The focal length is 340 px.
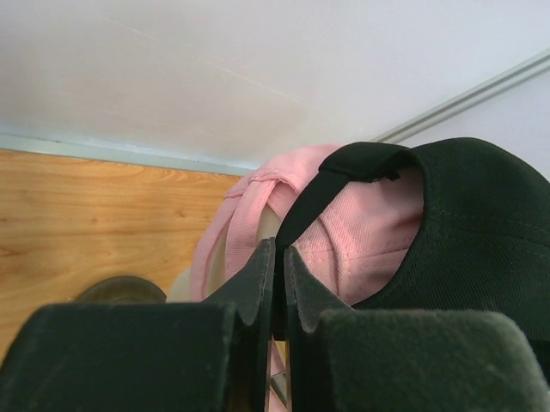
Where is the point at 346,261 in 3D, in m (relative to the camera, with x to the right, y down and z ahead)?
(0.030, 0.024, 0.151)

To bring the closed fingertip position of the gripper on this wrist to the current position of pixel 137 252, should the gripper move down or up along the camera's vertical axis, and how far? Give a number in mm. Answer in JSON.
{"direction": "down", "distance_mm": 49}

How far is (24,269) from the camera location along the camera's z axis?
0.40 meters

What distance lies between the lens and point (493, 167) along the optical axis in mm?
153

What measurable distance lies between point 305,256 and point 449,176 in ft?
0.25

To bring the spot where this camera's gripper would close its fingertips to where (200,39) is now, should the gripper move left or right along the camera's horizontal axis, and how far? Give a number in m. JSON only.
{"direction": "left", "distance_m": 0.091}

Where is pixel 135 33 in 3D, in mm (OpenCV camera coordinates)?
(-154, -186, 352)

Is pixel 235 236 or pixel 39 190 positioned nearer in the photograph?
pixel 235 236

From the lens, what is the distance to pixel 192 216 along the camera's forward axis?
2.027ft

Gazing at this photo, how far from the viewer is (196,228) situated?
0.62 metres

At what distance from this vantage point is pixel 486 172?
6.00 inches

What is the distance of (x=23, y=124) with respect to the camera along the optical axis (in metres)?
0.44

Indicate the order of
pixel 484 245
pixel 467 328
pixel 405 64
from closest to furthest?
pixel 467 328
pixel 484 245
pixel 405 64

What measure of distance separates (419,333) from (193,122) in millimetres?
562

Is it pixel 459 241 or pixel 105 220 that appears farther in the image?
pixel 105 220

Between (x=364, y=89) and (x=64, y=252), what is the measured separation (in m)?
0.53

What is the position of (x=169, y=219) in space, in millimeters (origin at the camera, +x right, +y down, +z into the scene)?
(-191, 18, 580)

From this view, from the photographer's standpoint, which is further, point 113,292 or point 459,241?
point 113,292

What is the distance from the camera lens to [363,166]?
0.523 feet

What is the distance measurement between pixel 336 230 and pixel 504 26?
0.56m

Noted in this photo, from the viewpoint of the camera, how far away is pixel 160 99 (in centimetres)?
47.0

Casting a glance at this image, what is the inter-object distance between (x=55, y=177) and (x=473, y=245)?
0.52m

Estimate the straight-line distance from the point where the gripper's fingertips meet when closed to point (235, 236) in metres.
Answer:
0.03

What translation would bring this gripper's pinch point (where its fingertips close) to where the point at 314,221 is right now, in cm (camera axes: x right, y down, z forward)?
(1.7, -1.3, 0.8)

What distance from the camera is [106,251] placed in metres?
0.48

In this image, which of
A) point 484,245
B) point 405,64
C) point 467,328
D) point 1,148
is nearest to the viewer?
point 467,328

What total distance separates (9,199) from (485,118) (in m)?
0.84
